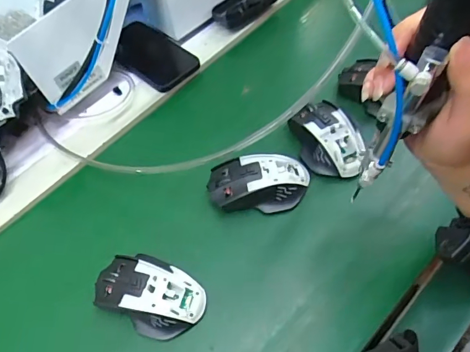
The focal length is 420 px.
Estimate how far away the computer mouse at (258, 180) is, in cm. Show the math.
Opposite edges: (207, 181), (308, 186)
Real span ≈ 11.8 cm
Apparent span = √((308 − 207)² + (186 − 181)²) = 101 px
Depth = focal length × real span / apparent span = 420 × 11.8 / 101 = 49.1 cm
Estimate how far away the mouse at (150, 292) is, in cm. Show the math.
Opposite edges: (105, 267), (196, 325)
Real span ≈ 11.0 cm
Apparent span = √((196 − 105)² + (325 − 267)²) = 108 px
Depth = focal length × real span / apparent span = 420 × 11.0 / 108 = 42.8 cm
